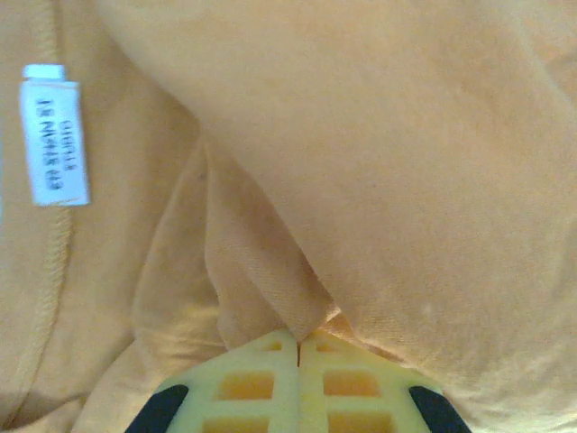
What's the range from the camera to the white label?
A) 4.4 inches B) 13.1 inches C) 2.6 inches D) 7.6 inches
Answer:
A
Please work out how wide the white label is. Answer in inches.
Answer:
0.7 inches.
What size is the white label along its longest edge?
A) 0.7 inches B) 0.2 inches C) 1.6 inches D) 0.3 inches
Answer:
C
